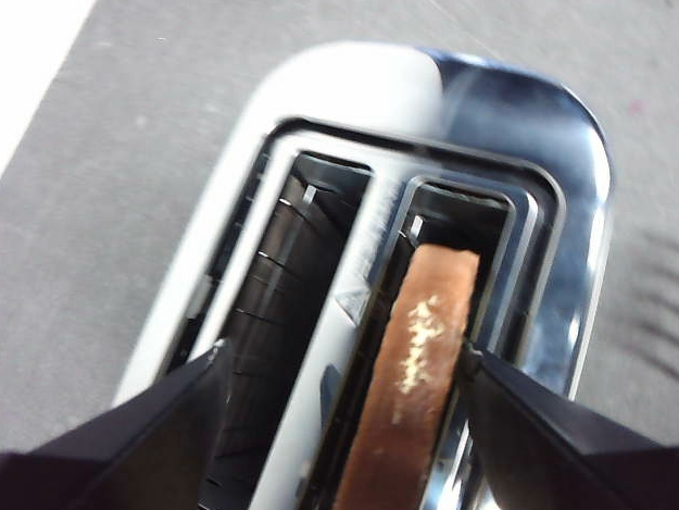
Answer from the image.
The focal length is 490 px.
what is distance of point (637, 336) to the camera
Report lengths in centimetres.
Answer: 31.6 cm
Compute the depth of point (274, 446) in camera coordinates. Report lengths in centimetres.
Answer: 17.7 cm
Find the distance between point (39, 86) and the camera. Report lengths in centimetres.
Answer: 50.8 cm
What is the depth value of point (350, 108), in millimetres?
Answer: 204 mm
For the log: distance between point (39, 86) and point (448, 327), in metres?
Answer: 0.537 m
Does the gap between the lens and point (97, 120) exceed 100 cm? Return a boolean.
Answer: False
